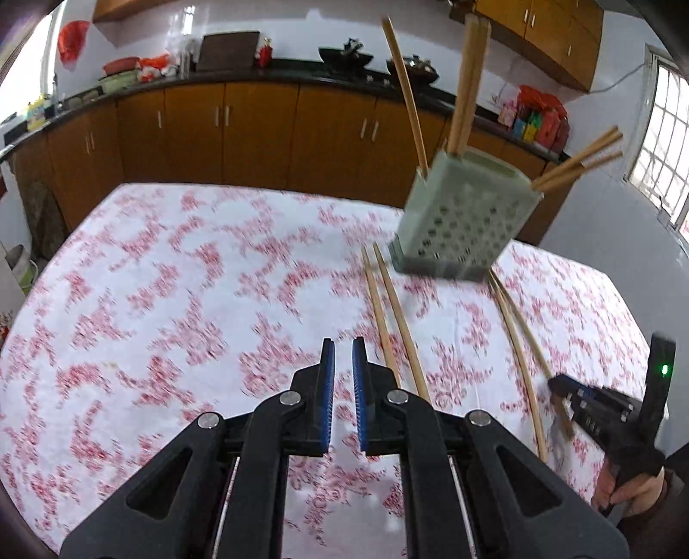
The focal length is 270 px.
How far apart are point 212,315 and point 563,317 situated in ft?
1.511

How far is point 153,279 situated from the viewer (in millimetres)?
212

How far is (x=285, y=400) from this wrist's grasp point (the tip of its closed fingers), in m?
0.060

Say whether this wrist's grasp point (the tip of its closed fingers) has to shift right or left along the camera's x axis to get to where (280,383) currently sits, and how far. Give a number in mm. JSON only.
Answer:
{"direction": "left", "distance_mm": 46}

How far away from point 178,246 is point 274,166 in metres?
1.210

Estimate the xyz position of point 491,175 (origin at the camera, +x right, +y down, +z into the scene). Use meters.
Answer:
(0.133, -0.094, 0.198)

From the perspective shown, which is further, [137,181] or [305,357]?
[137,181]

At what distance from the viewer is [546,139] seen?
1.256 metres

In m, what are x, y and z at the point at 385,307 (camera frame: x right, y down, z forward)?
(0.040, 0.026, 0.251)

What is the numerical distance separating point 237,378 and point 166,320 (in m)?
0.083

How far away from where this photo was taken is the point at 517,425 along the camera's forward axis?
0.177 metres

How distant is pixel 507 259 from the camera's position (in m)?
0.374

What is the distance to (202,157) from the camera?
3.962 ft

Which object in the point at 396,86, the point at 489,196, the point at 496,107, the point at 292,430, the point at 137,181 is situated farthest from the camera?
the point at 496,107

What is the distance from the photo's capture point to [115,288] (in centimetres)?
19.1

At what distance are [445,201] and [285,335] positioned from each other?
18.2 centimetres

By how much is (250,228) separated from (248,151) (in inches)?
46.62

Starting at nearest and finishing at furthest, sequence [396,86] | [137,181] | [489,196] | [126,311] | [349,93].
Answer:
[126,311]
[489,196]
[349,93]
[396,86]
[137,181]

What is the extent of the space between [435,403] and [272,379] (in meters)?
0.128

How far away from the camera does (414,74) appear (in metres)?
1.093

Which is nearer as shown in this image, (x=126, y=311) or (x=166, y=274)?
(x=126, y=311)

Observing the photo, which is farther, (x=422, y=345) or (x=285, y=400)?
(x=422, y=345)

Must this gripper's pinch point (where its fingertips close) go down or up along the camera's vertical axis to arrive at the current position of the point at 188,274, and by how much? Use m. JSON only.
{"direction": "up", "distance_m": 0.039}

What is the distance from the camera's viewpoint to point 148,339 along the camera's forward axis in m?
0.170

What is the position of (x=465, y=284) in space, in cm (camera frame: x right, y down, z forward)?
(14.8, 0.6, 30.1)

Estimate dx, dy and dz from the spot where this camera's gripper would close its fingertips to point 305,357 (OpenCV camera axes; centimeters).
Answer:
(-2.9, 2.6, 6.7)

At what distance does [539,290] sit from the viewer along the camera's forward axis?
0.335m
